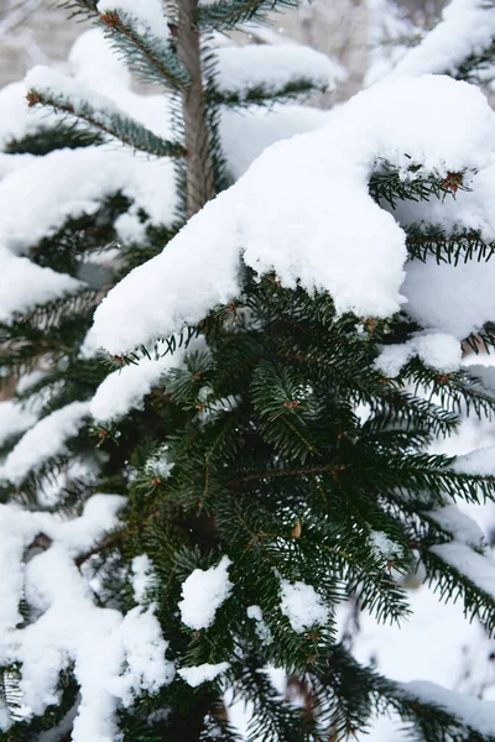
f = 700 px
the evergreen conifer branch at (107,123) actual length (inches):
7
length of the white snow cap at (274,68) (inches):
6
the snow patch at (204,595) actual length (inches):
3
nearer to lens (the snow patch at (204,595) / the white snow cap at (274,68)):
snow patch
